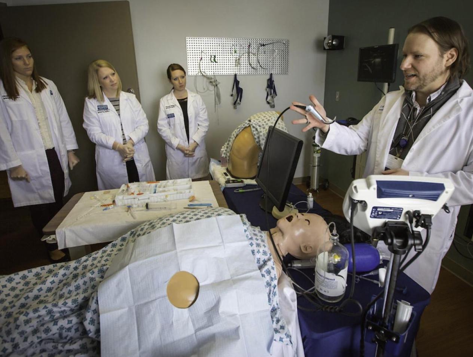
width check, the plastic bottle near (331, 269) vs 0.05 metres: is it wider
Yes
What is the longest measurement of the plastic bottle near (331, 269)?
About 0.27 metres
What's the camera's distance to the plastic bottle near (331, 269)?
About 1.35 metres
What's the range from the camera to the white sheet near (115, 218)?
About 1.85 metres
